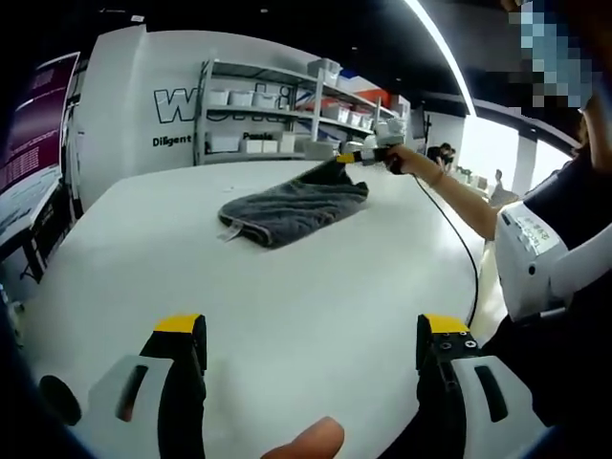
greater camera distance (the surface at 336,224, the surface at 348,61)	the surface at 348,61
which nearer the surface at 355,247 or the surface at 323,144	the surface at 355,247
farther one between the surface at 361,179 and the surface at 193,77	the surface at 193,77
